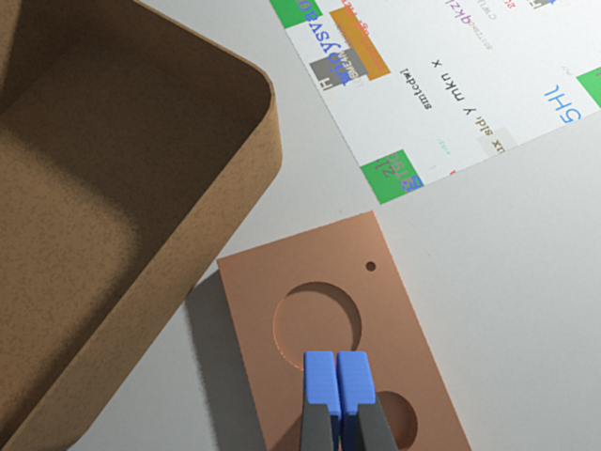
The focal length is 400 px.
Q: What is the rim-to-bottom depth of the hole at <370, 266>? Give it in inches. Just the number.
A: 0.2
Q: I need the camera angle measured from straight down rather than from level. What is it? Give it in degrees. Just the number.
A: 18
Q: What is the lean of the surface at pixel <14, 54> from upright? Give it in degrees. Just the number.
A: 0
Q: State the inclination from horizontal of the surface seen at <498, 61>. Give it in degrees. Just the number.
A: 0
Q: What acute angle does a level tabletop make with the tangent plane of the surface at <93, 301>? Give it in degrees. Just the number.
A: 0
